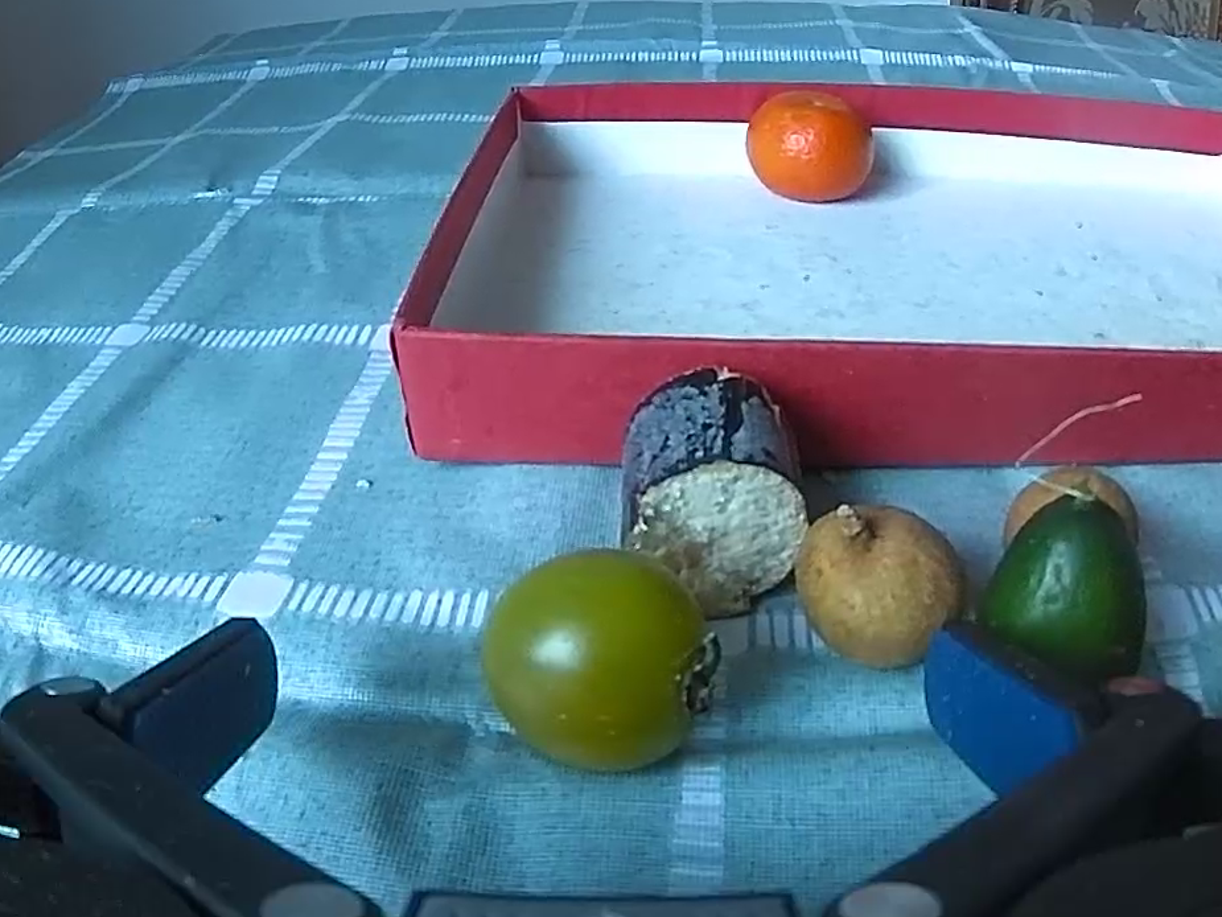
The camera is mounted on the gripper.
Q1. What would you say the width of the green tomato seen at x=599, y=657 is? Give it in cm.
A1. 3.4 cm

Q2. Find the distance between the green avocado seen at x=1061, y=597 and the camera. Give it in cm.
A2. 14.0 cm

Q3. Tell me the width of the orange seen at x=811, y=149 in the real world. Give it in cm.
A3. 4.3 cm

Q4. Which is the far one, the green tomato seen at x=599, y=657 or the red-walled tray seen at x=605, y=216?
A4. the red-walled tray

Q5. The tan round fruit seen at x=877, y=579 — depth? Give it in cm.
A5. 15.5 cm

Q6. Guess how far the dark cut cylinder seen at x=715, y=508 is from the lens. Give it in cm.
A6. 17.0 cm

